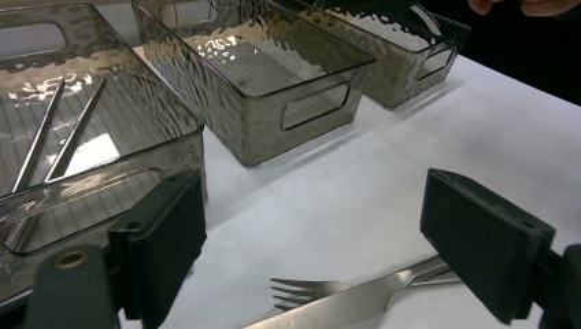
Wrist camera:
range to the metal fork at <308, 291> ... 20.1cm
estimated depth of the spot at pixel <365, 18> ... 50.5cm
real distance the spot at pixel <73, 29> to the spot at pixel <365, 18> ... 42.1cm
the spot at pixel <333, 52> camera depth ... 33.4cm
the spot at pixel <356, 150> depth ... 31.2cm
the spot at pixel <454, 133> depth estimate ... 35.4cm
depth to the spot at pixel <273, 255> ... 21.8cm
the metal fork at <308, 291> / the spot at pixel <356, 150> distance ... 16.1cm
